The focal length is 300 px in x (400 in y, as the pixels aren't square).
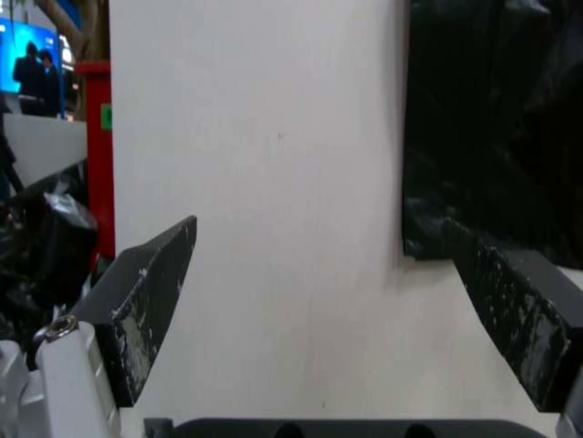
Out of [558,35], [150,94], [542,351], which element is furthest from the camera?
[150,94]

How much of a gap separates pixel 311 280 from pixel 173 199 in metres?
0.24

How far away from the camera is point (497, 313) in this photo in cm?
9.3

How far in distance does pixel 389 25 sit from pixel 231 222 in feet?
1.02

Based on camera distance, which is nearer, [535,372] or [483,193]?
[535,372]

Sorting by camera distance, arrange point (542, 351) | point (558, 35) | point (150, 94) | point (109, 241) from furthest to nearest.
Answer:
1. point (109, 241)
2. point (150, 94)
3. point (558, 35)
4. point (542, 351)

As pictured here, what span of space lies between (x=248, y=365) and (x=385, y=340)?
0.23 m

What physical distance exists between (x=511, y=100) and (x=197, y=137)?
0.43 m

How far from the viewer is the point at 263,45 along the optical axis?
1.399ft

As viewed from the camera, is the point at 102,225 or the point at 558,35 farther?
the point at 102,225

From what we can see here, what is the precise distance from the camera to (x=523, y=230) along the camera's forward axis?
1.269ft

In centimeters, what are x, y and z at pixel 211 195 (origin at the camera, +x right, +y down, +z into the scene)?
(-12.6, -2.9, 46.8)

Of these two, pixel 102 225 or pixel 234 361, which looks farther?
pixel 102 225

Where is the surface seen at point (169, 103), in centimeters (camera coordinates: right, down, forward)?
(-18.9, -13.5, 45.7)

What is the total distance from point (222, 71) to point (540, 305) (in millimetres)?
440

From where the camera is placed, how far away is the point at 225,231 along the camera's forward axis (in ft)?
1.55

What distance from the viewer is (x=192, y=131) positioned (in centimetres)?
45.8

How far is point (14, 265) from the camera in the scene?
61.3 cm

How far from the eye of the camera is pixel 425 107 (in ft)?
1.29

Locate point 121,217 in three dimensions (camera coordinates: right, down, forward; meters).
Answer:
(-0.285, -0.004, 0.493)

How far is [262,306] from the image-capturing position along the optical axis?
481 mm

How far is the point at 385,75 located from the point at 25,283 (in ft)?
2.35

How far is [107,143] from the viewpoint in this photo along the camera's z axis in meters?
0.63
